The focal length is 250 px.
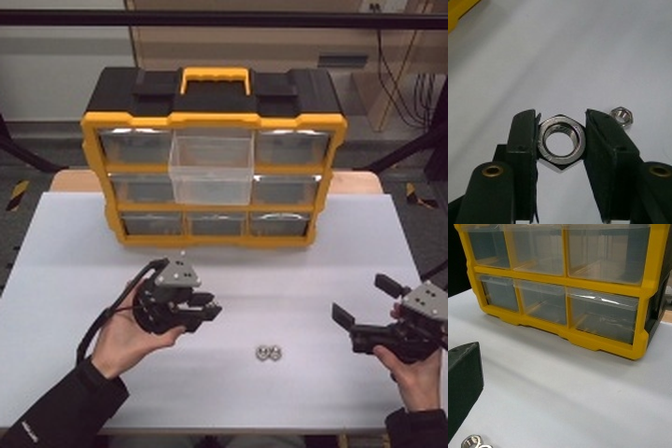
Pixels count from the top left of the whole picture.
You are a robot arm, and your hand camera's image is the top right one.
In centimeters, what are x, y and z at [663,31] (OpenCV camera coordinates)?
(12.8, -10.2, 33.2)

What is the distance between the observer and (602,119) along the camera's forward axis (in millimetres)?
87

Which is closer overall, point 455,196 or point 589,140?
point 589,140

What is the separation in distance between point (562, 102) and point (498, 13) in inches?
6.05

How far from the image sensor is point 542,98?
0.850 ft

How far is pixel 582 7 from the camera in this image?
34.1 cm

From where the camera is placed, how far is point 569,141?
0.236 meters

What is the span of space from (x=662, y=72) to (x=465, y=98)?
8.47 inches

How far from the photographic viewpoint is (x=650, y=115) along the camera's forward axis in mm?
263

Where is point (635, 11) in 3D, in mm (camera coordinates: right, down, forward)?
(98, -133, 346)

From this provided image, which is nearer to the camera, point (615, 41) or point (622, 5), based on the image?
point (615, 41)

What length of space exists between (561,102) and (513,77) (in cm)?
5.9

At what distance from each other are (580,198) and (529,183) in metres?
0.151

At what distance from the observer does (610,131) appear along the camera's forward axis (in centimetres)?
7.9

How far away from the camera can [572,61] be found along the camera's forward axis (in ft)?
0.951

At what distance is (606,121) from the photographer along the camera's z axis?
8.5 centimetres

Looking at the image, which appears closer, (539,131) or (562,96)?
(539,131)
